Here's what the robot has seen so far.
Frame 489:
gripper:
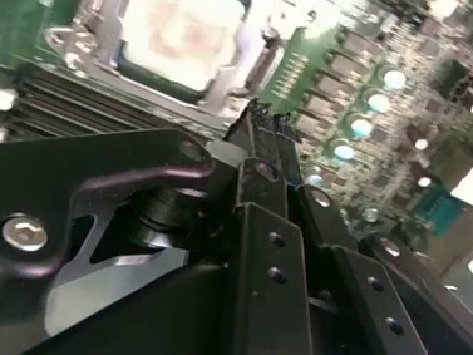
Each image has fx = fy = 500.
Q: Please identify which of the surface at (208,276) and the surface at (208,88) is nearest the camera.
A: the surface at (208,276)
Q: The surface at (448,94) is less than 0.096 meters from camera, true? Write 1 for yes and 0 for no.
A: 0
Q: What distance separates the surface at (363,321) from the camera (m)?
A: 0.083 meters
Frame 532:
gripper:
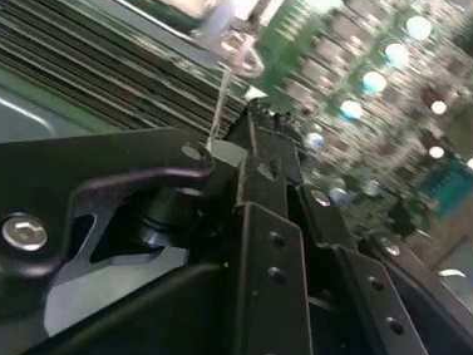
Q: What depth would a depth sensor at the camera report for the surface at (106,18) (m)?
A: 0.191 meters
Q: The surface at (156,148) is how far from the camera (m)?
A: 0.104 meters
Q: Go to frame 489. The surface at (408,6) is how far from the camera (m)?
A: 0.201 meters
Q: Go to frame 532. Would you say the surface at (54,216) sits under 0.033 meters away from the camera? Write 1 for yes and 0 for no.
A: 0
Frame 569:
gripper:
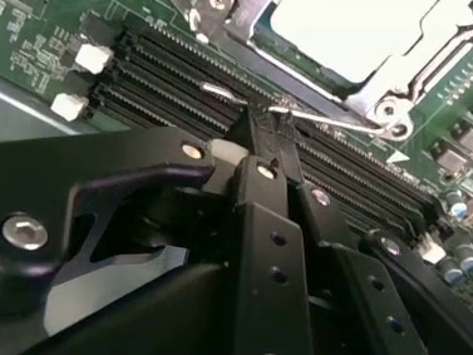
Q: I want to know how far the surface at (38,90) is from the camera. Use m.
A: 0.178 meters
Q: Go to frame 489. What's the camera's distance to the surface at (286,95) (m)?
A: 0.228 meters
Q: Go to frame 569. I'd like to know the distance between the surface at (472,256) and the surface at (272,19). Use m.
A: 0.134 meters
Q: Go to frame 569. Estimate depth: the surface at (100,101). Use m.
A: 0.171 meters
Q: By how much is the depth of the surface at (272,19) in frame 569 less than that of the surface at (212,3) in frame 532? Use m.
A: 0.031 meters
